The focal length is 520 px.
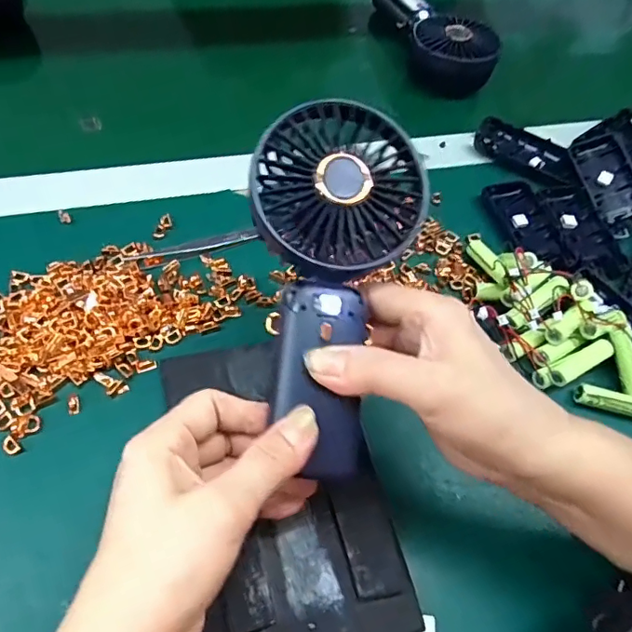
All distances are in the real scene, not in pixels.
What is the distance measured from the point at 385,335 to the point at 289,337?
0.062 m

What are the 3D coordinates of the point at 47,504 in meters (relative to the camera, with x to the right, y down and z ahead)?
(-0.161, 0.112, 0.296)

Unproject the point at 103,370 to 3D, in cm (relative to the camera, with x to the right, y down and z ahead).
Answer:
(-14.0, 3.6, 33.6)

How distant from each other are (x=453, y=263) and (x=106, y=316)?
27.1 cm

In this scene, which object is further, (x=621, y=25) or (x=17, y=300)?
(x=621, y=25)

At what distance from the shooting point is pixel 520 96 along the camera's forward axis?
1740 mm

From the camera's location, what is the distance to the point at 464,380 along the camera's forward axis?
23.0 centimetres

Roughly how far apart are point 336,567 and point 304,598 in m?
0.024

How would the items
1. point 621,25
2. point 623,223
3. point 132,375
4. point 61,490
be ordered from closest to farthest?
point 61,490 → point 132,375 → point 623,223 → point 621,25

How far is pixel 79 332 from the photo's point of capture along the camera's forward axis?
0.339 meters

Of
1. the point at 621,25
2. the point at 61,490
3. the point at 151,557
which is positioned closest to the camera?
the point at 151,557

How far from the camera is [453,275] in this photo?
42.7 cm

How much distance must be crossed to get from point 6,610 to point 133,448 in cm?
13.9

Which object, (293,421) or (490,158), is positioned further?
(490,158)

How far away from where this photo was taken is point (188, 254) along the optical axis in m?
0.403

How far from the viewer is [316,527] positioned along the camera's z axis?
0.950 ft

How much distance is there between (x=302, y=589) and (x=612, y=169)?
45.0 centimetres

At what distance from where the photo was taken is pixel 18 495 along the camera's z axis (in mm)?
299

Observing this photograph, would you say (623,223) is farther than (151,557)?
Yes

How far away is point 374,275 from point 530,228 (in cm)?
16.4

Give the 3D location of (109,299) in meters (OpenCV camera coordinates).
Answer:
(-0.146, -0.012, 0.361)

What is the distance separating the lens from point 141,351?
0.351m

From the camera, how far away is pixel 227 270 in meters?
0.398
